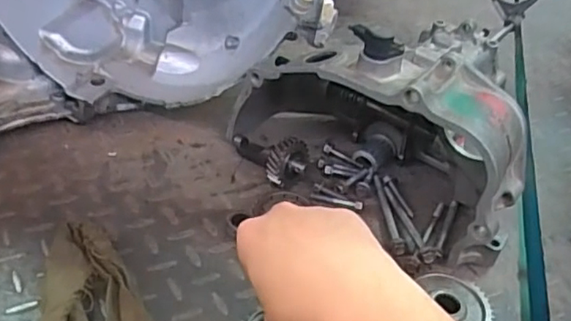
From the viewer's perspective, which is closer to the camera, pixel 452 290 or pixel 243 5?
pixel 452 290

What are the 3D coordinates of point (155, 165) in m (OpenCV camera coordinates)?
(-0.133, 0.005, 0.589)

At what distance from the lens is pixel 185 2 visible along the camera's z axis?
0.621 m

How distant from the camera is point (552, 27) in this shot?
3.131ft

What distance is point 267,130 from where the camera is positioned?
65.3cm

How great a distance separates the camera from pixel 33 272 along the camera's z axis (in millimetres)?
472

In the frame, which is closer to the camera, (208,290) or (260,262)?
(260,262)

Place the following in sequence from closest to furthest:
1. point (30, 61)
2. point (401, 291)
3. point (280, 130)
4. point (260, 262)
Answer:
point (401, 291)
point (260, 262)
point (30, 61)
point (280, 130)

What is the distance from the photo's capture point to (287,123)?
66.7 centimetres

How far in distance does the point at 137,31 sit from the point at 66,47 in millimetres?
81

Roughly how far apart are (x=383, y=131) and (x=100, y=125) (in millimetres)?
310

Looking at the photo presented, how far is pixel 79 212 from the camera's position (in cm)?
52.7

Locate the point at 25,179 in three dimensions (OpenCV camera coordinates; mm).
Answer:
(-251, 19, 555)

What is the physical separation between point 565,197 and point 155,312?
1.422ft

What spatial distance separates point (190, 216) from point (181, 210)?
0.012m

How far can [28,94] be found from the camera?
23.57 inches

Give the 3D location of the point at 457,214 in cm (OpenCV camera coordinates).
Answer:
(16.8, 5.3, 56.0)

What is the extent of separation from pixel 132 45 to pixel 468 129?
39.1 cm

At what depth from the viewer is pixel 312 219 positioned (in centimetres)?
33.4

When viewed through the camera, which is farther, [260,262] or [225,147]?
[225,147]

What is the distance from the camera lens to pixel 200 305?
45.7 centimetres

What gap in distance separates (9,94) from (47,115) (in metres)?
0.042

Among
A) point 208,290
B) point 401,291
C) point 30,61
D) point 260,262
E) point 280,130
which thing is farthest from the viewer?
point 280,130
